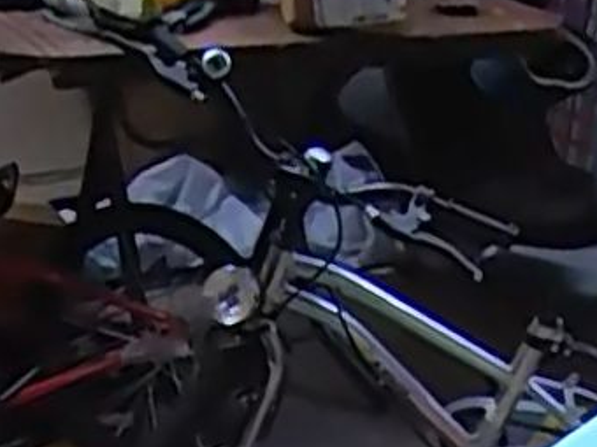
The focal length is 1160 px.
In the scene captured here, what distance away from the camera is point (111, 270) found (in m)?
2.605

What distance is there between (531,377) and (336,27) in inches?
23.28

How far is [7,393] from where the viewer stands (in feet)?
5.951

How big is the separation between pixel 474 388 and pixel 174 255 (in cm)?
121.6

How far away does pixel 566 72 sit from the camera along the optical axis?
266.3cm

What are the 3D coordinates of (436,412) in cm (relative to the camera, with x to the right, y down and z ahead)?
(20.3, 28.0, 168.8)

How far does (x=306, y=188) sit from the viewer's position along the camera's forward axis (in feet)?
4.718

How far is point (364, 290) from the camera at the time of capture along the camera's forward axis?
61.63 inches

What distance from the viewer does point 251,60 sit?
1.753 meters

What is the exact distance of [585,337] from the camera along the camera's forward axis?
1566 millimetres

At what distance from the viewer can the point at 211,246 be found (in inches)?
101.43

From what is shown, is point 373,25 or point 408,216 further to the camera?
point 373,25

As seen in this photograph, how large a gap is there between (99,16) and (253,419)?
626mm

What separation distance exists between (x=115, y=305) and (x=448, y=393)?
2.587ft

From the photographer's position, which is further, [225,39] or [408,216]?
[225,39]

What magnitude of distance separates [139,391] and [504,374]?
72.8 cm

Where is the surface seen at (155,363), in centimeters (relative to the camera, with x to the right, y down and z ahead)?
(-25.3, 24.8, 204.4)

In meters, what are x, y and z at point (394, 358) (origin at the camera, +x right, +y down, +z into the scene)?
(0.138, 0.195, 1.654)

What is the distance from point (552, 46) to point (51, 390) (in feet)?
4.445

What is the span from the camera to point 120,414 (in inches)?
81.22
